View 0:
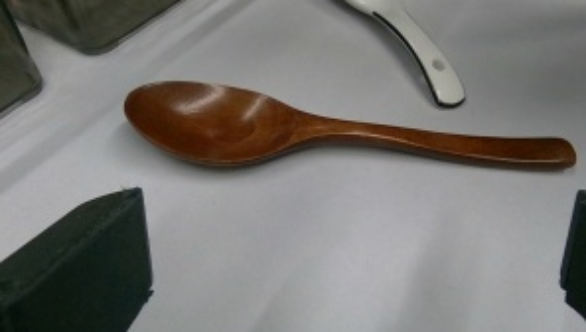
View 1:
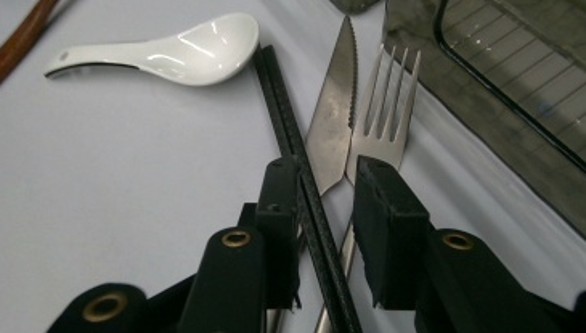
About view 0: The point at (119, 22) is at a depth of 21.2 centimetres.
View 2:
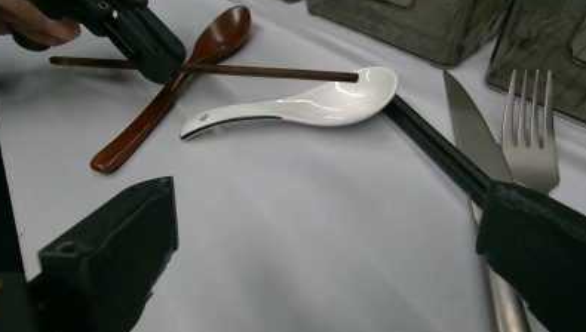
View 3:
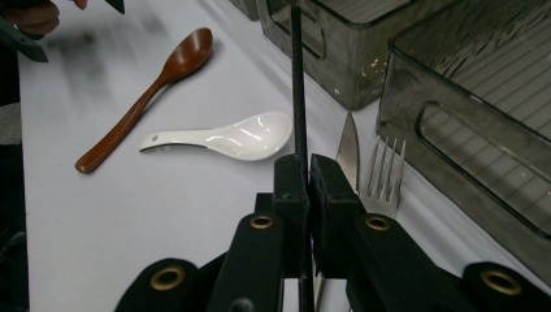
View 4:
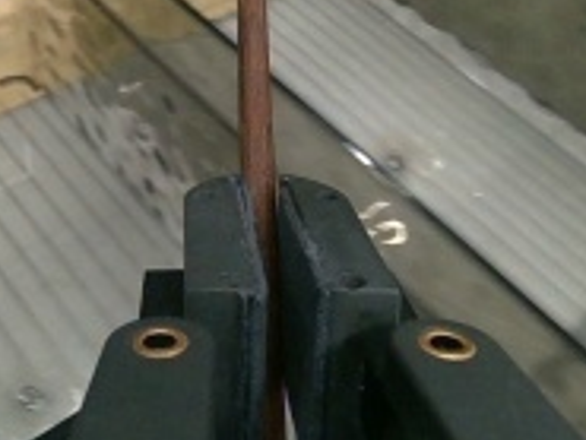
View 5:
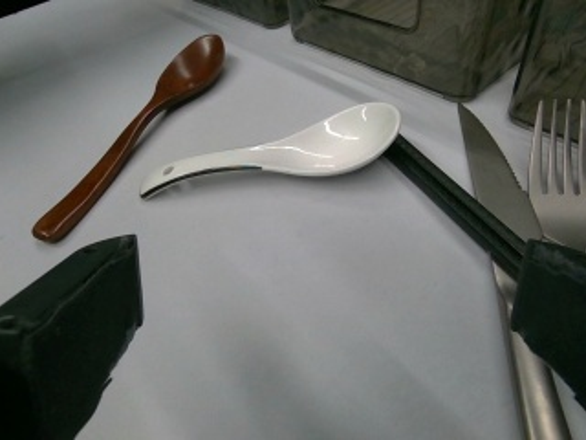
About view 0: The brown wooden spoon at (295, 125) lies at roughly 17.1 centimetres from the camera.
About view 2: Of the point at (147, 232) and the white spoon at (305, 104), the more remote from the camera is the white spoon at (305, 104).
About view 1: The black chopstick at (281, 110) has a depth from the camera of 16.6 centimetres.
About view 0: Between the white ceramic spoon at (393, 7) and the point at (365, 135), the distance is 9.9 centimetres.
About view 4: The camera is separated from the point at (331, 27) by 34.4 centimetres.
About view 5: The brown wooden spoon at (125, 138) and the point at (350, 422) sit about 19.1 centimetres from each other.
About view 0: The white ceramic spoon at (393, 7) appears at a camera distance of 23.0 centimetres.
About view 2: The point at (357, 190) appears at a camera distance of 16.2 centimetres.
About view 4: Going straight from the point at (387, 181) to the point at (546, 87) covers 16.8 centimetres.
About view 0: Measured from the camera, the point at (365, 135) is 16.9 centimetres away.
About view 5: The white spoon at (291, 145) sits 19.9 centimetres from the camera.
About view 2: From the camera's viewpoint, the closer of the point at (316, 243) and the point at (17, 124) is the point at (316, 243).
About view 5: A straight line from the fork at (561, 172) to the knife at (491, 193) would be 3.3 centimetres long.
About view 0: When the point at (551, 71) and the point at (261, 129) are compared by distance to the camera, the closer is the point at (261, 129).
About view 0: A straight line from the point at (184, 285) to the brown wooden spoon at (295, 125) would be 7.2 centimetres long.
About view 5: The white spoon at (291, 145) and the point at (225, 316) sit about 9.0 centimetres from each other.
